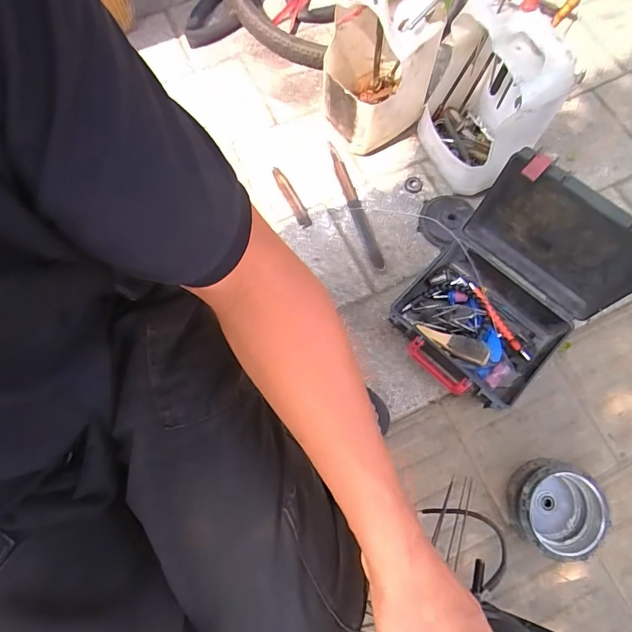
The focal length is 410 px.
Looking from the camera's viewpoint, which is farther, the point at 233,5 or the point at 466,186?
the point at 233,5

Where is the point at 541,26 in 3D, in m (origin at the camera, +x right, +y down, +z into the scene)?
(0.370, -0.474, 0.647)

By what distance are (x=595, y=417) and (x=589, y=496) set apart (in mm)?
169

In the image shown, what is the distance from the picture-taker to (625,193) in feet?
2.993

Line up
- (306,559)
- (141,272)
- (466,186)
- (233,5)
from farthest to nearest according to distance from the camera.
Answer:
1. (233,5)
2. (466,186)
3. (306,559)
4. (141,272)

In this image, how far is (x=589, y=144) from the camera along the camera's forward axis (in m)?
0.950

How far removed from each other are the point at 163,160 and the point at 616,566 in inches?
37.30

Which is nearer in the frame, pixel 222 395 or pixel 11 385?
pixel 11 385

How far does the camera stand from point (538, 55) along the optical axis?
69.1 centimetres

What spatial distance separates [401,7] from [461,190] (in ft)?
1.226

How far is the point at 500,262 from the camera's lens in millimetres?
768

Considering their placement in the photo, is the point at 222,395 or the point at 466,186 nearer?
the point at 222,395

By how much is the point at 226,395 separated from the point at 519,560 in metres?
0.664

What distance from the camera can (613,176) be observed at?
919 mm

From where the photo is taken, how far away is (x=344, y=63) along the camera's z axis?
36.55 inches

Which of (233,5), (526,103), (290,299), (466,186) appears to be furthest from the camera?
(233,5)

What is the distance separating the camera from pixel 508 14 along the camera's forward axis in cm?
65.2

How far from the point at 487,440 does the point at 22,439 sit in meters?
0.757

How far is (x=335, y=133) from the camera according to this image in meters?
0.950

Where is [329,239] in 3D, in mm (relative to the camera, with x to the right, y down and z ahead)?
(30, -172, 910)

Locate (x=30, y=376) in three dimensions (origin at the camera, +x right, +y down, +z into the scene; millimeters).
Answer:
(-184, 39, 267)

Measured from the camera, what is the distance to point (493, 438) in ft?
2.610

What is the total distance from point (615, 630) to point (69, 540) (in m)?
0.845
